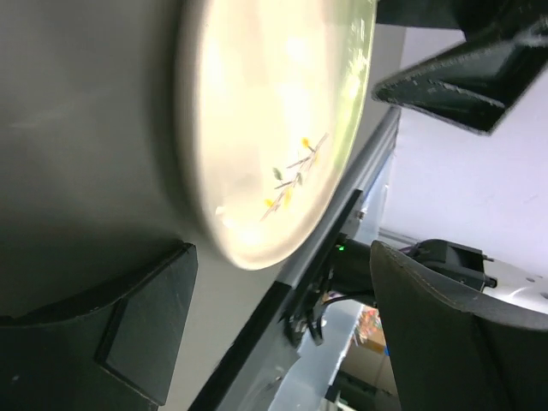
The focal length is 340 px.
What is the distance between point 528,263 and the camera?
1.992 ft

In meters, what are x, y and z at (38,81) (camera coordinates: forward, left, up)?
(0.079, 0.057, 0.030)

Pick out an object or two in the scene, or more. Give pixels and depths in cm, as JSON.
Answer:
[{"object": "plate", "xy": [258, 128], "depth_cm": 16.8}]

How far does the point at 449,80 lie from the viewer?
0.21 meters

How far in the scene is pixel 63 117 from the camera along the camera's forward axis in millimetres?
86

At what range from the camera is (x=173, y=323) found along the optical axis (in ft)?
0.39

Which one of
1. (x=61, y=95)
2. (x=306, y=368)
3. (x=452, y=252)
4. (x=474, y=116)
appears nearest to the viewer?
(x=61, y=95)

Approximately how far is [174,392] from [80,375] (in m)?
0.13

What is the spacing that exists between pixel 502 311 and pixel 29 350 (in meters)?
0.09

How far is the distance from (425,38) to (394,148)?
0.18 metres

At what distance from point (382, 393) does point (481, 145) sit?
3.10 metres

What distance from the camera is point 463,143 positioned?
0.54 m

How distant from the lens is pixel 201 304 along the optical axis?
175mm

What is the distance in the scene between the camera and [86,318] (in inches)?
2.69

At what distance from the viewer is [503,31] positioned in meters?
0.18

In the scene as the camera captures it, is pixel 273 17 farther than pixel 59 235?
Yes

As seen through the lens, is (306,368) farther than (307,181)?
Yes

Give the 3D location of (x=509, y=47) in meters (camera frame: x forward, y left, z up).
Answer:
(0.181, -0.126, 0.087)
